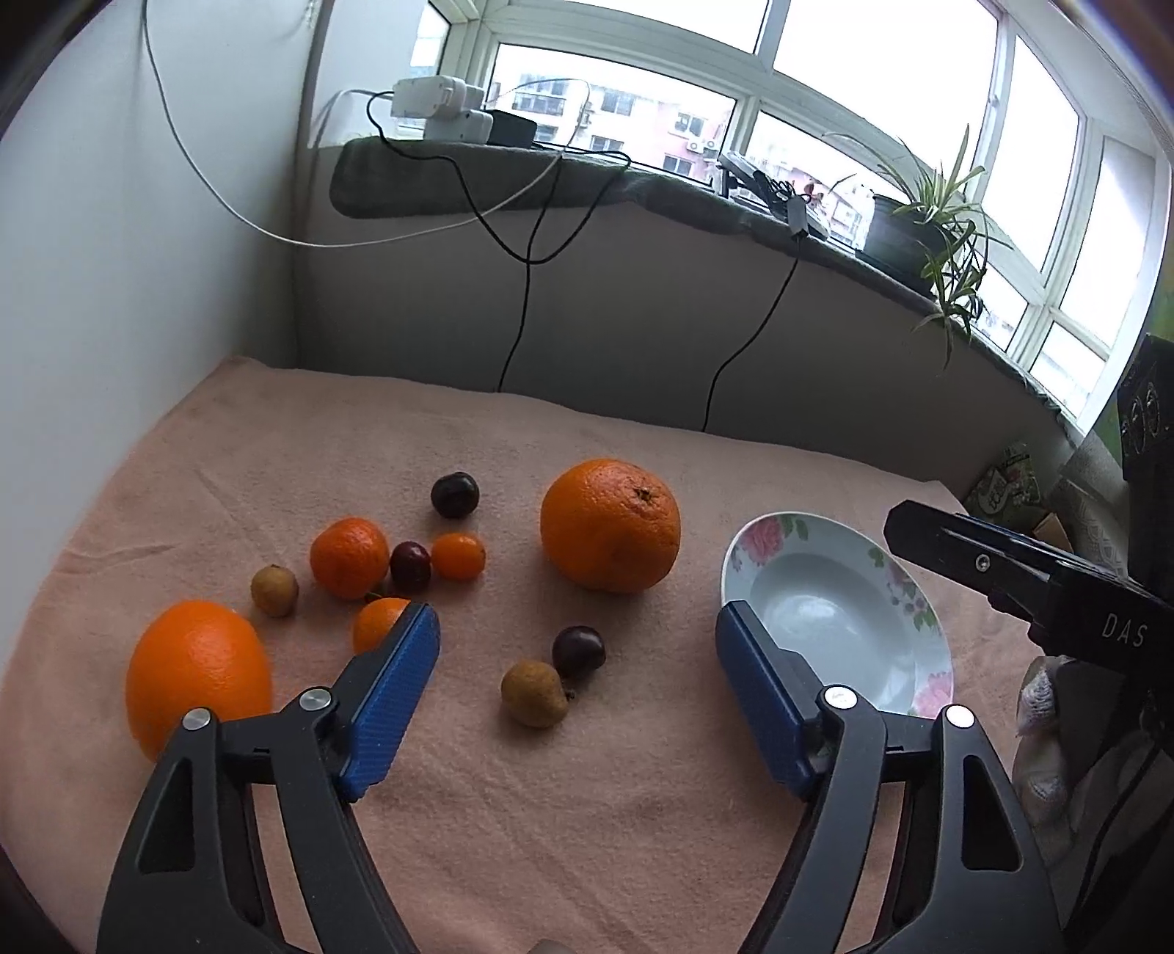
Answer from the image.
Q1. Which half of a mirrored copy of this photo contains the potted plant, left or right?
A1. Left

Q2. Which of the two gets the larger horizontal pixel coordinate, the potted plant or the large smooth orange at column 609, row 521?
A2. The potted plant

Q3. If both were the same real size, which would look smaller in the photo: the potted plant or the large smooth orange at column 609, row 521?
A3. The potted plant

Q4. If paint floods the photo upward from the bottom, does the large smooth orange at column 609, row 521 stay clear of it longer than the potted plant?
A4. No

Q5. To bring the camera into contact with one of the large smooth orange at column 609, row 521 or the potted plant, which needs more travel?
A5. The potted plant

